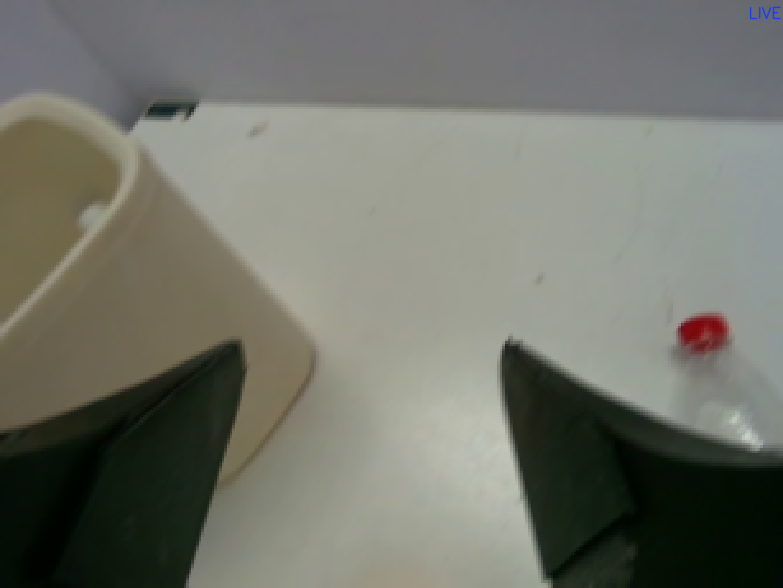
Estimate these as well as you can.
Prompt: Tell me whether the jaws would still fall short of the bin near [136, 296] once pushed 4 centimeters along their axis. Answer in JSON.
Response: {"value": true}

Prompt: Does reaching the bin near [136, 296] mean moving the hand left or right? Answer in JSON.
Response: {"value": "left"}

